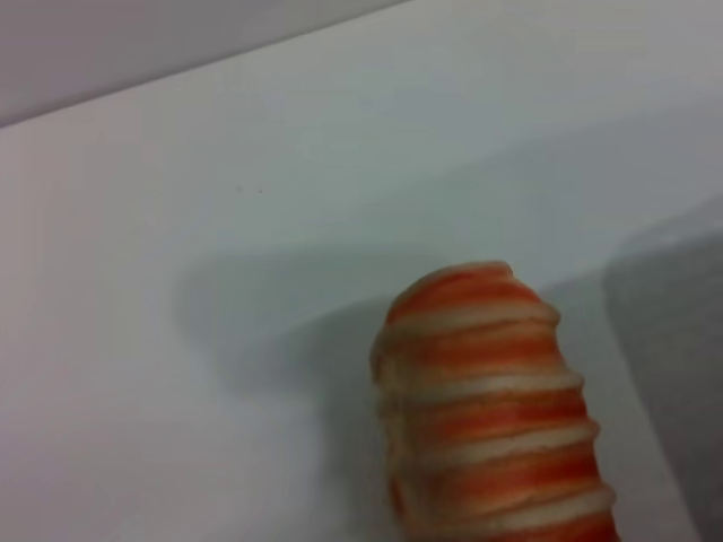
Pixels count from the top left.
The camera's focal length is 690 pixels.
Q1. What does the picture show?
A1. A rounded, ridged object with orange-red and pale stripes lies on a plain whitish surface with soft shadows around it.

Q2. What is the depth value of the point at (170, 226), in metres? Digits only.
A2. 0.270

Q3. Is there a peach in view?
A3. No, there is no peach in view.

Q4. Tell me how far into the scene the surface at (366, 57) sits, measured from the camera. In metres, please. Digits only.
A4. 0.306

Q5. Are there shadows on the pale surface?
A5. Yes, soft grey ones.

